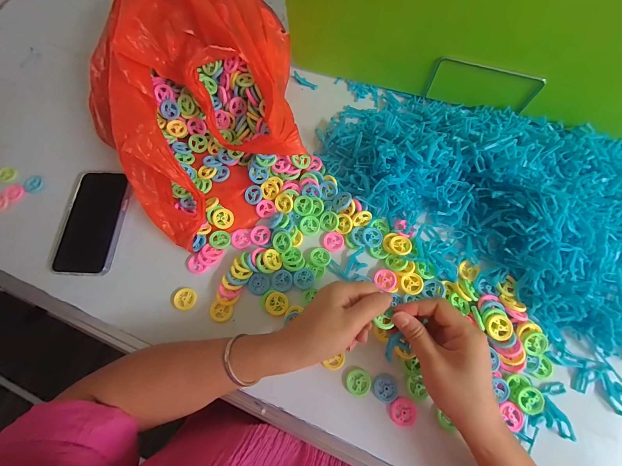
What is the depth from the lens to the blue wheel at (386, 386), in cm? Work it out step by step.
Edge pixels: (384, 373), (385, 403)
Actual size parallel to the image plane: about 3.6 cm
Apparent size = sqrt((385 - 384)^2 + (403 - 373)^2) = 30 px
Focal length: about 280 px
Depth = focal length * actual size / apparent size = 280 * 3.6 / 30 = 33.6 cm
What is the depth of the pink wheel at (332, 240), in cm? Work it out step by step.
Edge pixels: (322, 242), (344, 242)
Actual size parallel to the image plane: about 3.2 cm
Apparent size = 344 - 322 = 22 px
Depth = focal length * actual size / apparent size = 280 * 3.2 / 22 = 40.7 cm
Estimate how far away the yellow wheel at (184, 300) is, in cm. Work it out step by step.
Edge pixels: (172, 299), (196, 299)
Actual size parallel to the image plane: about 3.3 cm
Apparent size = 196 - 172 = 24 px
Depth = focal length * actual size / apparent size = 280 * 3.3 / 24 = 38.5 cm
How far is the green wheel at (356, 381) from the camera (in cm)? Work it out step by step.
Edge pixels: (357, 367), (357, 395)
Actual size parallel to the image plane: about 3.5 cm
Apparent size = 395 - 367 = 28 px
Depth = focal length * actual size / apparent size = 280 * 3.5 / 28 = 35.0 cm
